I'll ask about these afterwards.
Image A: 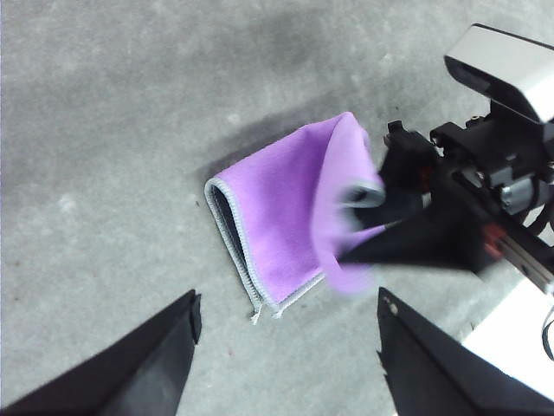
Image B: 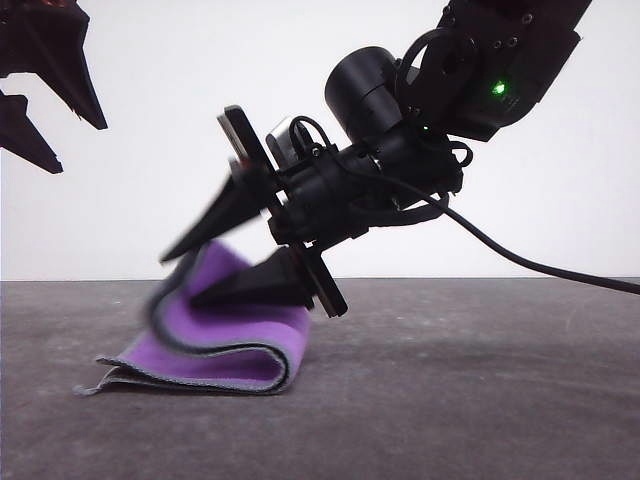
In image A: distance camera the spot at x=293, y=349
about 32.0 cm
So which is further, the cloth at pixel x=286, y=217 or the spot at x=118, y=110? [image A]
the cloth at pixel x=286, y=217
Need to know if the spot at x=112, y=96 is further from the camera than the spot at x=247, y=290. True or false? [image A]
false
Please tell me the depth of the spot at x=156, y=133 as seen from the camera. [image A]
about 27.1 cm
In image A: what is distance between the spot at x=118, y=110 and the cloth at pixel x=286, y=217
about 13.8 cm
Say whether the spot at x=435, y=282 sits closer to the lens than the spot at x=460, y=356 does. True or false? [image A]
false
